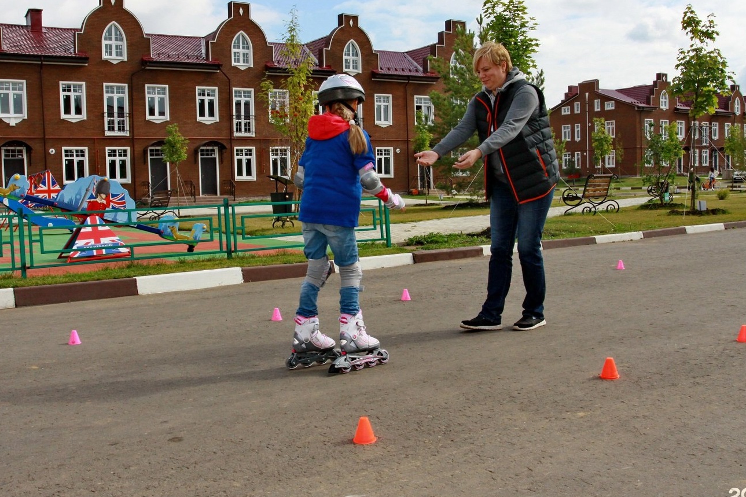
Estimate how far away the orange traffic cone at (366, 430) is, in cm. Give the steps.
Edges: (364, 416), (364, 444)
Actual span: about 13.4 cm
Apparent span = 444 - 416 = 28 px
Focal length: about 710 px
Distance = focal length * actual span / apparent span = 710 * 13.4 / 28 = 339.8 cm
